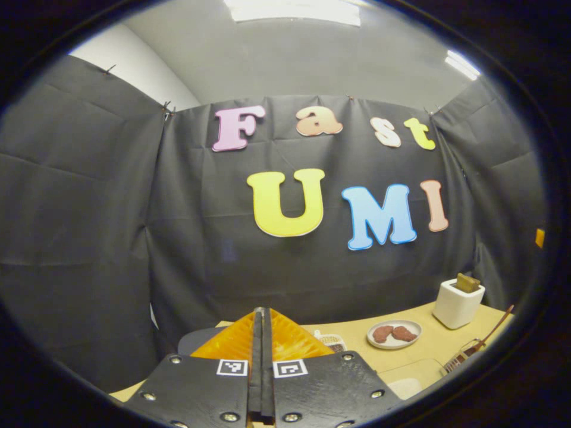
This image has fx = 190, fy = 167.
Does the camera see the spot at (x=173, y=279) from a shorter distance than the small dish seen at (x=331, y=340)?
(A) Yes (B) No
B
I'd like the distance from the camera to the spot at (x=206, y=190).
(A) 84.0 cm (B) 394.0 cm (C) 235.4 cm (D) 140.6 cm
A
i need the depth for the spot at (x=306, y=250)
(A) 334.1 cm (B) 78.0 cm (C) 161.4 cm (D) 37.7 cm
B
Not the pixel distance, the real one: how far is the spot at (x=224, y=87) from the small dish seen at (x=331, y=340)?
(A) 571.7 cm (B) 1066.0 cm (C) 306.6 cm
C
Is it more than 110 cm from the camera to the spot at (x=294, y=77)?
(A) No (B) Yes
B
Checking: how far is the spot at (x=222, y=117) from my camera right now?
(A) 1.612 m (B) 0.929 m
B
